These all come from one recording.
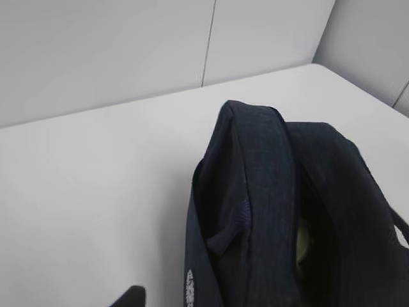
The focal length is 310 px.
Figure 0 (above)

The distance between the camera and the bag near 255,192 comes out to 244 mm.
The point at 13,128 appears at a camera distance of 501 mm.
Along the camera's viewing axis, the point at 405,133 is 647 mm out.
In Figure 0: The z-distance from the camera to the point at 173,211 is 431 mm.
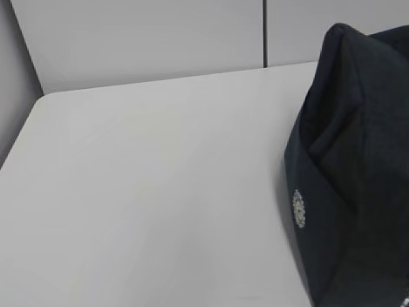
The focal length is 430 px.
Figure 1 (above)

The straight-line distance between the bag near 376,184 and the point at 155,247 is 238 mm.
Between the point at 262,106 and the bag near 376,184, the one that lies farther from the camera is the point at 262,106.
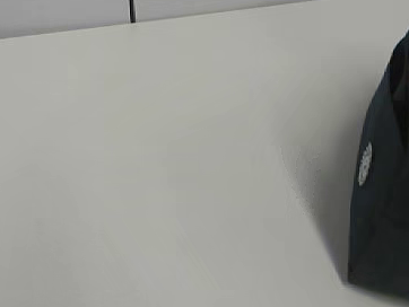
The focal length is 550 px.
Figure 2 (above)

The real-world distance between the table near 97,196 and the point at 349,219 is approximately 210 mm.
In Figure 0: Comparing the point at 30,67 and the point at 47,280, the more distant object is the point at 30,67.
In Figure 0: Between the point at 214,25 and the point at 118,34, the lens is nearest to the point at 118,34.
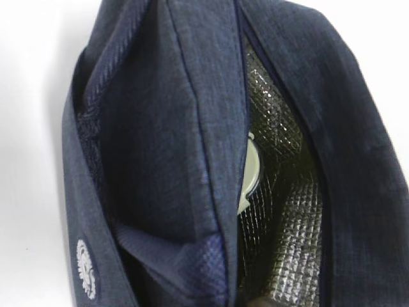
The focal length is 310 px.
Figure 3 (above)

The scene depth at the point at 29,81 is 302 mm.
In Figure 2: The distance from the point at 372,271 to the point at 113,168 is 236 mm.
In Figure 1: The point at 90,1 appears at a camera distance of 640 mm.
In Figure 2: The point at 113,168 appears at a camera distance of 509 mm.
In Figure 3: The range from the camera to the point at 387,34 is 543 mm.
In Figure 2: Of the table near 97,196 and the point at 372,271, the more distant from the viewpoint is the table near 97,196.
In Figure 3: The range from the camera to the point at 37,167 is 282 mm.
